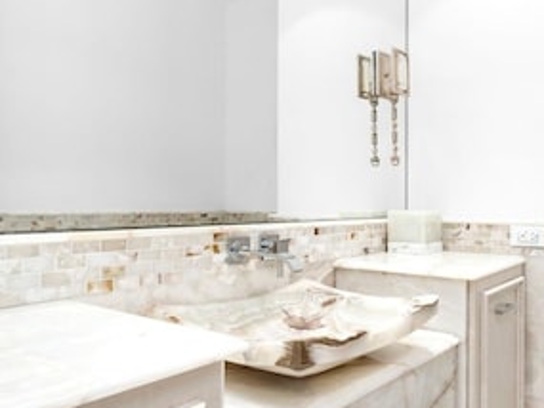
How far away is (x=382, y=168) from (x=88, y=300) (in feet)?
3.83

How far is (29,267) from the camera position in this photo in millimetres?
979

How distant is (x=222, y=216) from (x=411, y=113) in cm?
101

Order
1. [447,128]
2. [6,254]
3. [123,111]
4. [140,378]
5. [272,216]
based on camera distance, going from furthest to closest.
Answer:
[447,128] > [272,216] > [123,111] > [6,254] > [140,378]

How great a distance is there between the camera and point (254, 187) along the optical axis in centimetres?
140

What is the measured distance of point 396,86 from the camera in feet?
6.02

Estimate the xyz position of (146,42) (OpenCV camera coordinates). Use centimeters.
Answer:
(-26, -35, 119)

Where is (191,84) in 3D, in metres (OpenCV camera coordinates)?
(-0.18, -0.28, 1.26)

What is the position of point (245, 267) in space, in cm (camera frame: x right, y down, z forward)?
(-6, 17, 133)

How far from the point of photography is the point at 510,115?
165 cm

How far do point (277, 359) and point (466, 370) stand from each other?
0.60 meters

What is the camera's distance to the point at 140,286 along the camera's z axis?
1121 millimetres

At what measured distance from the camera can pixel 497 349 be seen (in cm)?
135

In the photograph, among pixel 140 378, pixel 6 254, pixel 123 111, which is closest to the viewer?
pixel 140 378

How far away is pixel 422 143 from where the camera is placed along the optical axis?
190 cm

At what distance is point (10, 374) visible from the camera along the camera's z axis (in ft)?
1.89

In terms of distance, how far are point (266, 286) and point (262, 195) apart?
0.82 ft

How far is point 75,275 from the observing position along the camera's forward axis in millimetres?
1029

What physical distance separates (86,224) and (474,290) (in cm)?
92

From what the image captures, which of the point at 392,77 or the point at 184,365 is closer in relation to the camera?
the point at 184,365

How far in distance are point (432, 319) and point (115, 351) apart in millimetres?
888

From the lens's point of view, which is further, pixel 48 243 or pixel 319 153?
pixel 319 153

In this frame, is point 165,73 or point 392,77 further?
point 392,77
